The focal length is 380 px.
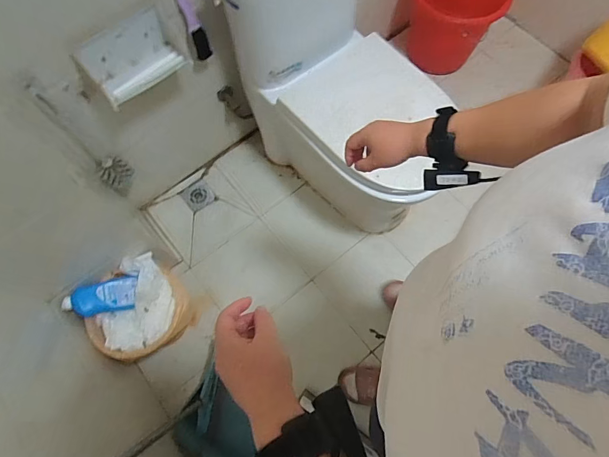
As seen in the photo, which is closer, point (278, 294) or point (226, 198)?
point (278, 294)

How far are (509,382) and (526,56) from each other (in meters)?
1.918

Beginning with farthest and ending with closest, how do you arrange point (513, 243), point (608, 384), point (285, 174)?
point (285, 174) > point (513, 243) > point (608, 384)

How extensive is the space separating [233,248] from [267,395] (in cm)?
101.8

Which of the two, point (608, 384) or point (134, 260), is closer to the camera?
point (608, 384)

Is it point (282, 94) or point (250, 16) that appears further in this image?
point (282, 94)

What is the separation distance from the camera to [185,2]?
0.853 metres

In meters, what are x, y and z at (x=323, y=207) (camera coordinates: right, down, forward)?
(0.071, -0.080, 1.401)

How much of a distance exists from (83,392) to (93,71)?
0.827 m

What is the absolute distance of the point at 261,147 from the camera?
1474 millimetres

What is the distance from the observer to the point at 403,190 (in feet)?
3.072

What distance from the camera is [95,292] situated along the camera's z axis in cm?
100.1

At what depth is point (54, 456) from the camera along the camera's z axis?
2.913 ft

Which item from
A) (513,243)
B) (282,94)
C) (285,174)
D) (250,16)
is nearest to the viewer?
(513,243)

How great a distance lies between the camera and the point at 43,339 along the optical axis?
3.385 ft

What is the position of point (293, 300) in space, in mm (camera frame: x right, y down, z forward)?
(-36, 239, 1246)

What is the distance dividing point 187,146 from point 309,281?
63.1cm

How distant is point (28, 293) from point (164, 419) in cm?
52.5

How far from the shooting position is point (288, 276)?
128.0 cm

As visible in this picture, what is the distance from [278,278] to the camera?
1.276 metres

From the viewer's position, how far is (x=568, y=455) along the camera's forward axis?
0.475ft

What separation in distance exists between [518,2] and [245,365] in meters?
1.882

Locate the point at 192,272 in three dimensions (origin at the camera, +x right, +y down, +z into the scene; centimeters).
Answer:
(-38.0, 14.9, 127.8)
